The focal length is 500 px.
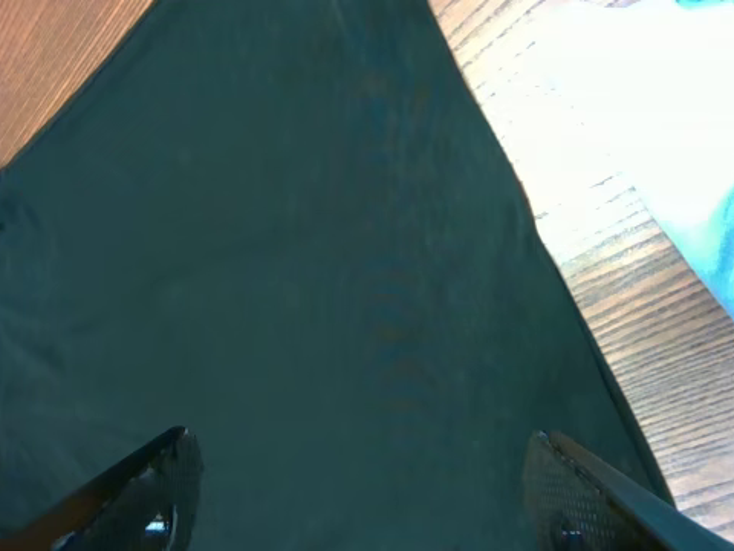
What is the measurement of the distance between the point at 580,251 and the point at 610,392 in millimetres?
67

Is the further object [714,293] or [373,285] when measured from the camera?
[373,285]

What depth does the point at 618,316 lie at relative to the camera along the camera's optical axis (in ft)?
0.743

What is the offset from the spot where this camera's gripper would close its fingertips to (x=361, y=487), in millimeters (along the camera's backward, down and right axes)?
(-209, 96, -2)

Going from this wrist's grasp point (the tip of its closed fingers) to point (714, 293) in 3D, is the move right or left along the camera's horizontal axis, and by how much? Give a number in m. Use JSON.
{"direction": "right", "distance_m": 0.139}

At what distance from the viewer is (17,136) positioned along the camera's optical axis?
0.421 m

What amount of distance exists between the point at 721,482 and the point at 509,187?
0.160 metres

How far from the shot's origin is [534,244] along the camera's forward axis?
0.239 meters

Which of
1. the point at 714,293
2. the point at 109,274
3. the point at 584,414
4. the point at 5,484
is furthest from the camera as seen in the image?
the point at 5,484

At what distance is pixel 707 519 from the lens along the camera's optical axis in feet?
0.726

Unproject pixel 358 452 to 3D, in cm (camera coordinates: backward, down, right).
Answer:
(-30.2, 10.7, -0.5)

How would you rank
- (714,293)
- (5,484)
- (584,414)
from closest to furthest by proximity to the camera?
(714,293) → (584,414) → (5,484)

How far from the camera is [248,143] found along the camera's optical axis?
0.309m

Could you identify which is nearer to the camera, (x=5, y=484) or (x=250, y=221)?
(x=250, y=221)

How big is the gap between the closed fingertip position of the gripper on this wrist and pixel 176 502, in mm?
33

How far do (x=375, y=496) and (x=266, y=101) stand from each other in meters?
0.248

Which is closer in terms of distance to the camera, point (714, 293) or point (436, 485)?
point (714, 293)

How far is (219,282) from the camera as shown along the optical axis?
33.6 centimetres

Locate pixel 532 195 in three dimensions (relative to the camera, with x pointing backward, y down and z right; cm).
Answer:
(-23.6, -3.8, 7.9)

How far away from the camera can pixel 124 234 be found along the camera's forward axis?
0.374m

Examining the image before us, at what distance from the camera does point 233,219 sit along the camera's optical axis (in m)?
0.324

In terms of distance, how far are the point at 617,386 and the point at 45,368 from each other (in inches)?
18.40

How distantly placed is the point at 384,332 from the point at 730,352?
0.528 feet

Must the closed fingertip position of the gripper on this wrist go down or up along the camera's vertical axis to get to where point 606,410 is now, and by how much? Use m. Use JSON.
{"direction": "down", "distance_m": 0.029}

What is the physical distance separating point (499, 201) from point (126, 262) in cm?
28.5

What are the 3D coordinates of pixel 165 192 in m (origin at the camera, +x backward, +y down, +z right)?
(-0.349, -0.059, -0.142)

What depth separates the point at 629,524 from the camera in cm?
6.1
